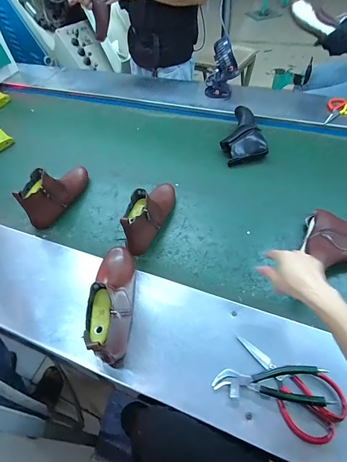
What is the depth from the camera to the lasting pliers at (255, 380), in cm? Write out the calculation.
Opposite edges: (213, 388), (324, 397)
Actual size parallel to the image plane ≈ 19.6 cm
Size in the image = sqrt((324 - 213)^2 + (397 - 388)^2) = 111 px
Focal length ≈ 280 px
Distance = focal length * actual size / size in the image = 280 * 19.6 / 111 = 49.4 cm
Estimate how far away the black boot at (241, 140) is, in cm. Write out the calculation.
Opposite edges: (237, 106), (258, 160)
Actual size parallel to the image plane ≈ 20.0 cm
Size in the image = sqrt((258 - 237)^2 + (160 - 106)^2) = 58 px
Distance = focal length * actual size / size in the image = 280 * 20.0 / 58 = 96.6 cm
